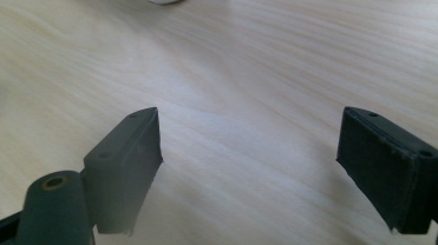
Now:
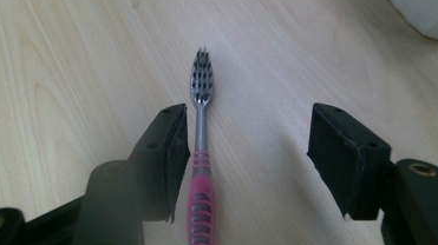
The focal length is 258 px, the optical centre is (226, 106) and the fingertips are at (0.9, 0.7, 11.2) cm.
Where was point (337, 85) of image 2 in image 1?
[98, 64]
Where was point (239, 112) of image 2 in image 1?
[11, 119]
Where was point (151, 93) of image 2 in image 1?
out of view
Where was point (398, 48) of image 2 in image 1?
[144, 20]
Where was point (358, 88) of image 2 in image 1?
[117, 60]
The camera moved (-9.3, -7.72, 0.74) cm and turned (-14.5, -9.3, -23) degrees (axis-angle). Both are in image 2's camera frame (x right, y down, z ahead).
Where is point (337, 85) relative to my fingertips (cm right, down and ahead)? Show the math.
Same point in image 1: (98, 64)
Lens distortion: small
With the camera's turn undone = (98, 64) rotated by (14.5, 9.3, 23) degrees = (176, -43)
Disparity in x = 176 − 337 = -161 px
Pixels from centre = 176 − 226 = -50 px
Depth = (focal length × move right − pixels from centre × move ahead) ÷ disparity = (258 × (-9.3) − (-50) × 0.74) ÷ (-161) = (-2399.4 − (-37)) ÷ (-161) = -2362.4 ÷ (-161) = 14.7 cm
Right of the camera = (x − centre x) × depth ÷ focal length = (337 − 226) × 14.7 ÷ 258 = 6.3 cm
Down from the camera = (y − centre y) × depth ÷ focal length = (85 − 106) × 14.7 ÷ 258 = -1.2 cm
Offset = (right, down, depth) − fingertips = (6.3, -1.2, 14.7) − (0.9, 0.7, 11.2) = (5.4, -1.9, 3.5) cm
Between the fingers? no
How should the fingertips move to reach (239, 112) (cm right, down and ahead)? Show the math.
Same point in image 1: (11, 119)
Lens distortion: small
With the camera's turn undone = (11, 119) rotated by (14.5, 9.3, 23) degrees = (87, -17)
Disparity in x = 87 − 239 = -152 px
Pixels from centre = 87 − 226 = -139 px
Depth = (focal length × move right − pixels from centre × move ahead) ÷ disparity = (258 × (-9.3) − (-139) × 0.74) ÷ (-152) = (-2399.4 − (-102.86)) ÷ (-152) = -2296.54 ÷ (-152) = 15.1 cm
Right of the camera = (x − centre x) × depth ÷ focal length = (239 − 226) × 15.1 ÷ 258 = 0.8 cm
Down from the camera = (y − centre y) × depth ÷ focal length = (112 − 106) × 15.1 ÷ 258 = 0.4 cm
Offset = (right, down, depth) − fingertips = (0.8, 0.4, 15.1) − (0.9, 0.7, 11.2) = (-0.1, -0.3, 3.9) cm
Between the fingers? no
